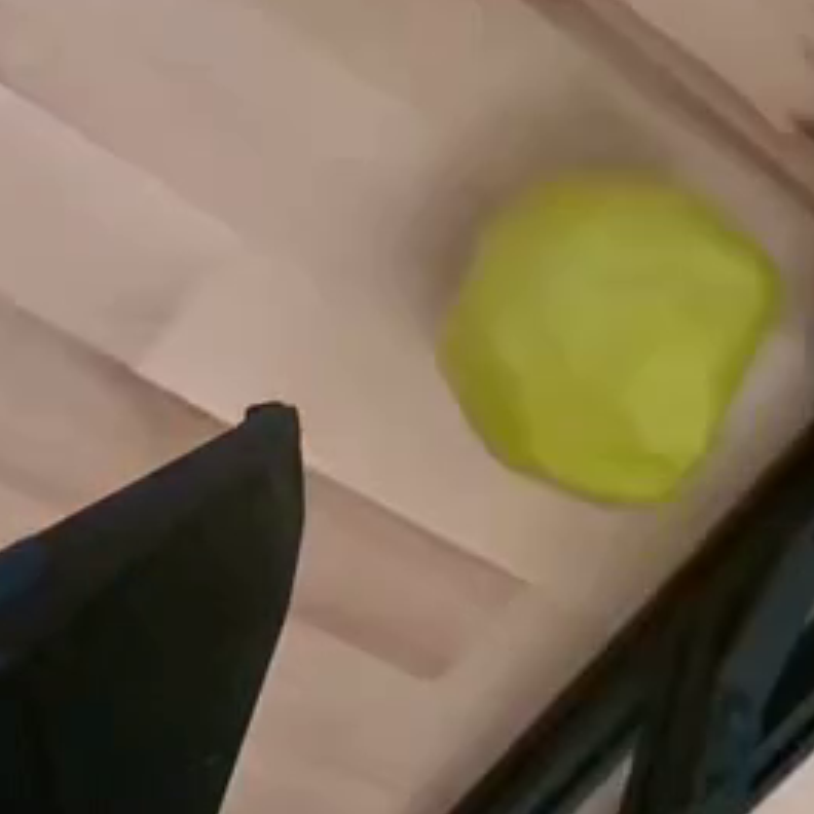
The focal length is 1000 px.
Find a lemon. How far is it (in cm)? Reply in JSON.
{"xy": [612, 334], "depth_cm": 20.4}
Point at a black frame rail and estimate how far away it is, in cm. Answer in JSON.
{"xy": [729, 593], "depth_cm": 28.6}
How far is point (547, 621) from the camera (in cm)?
30.7
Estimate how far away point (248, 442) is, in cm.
9.4
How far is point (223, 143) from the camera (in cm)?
23.2
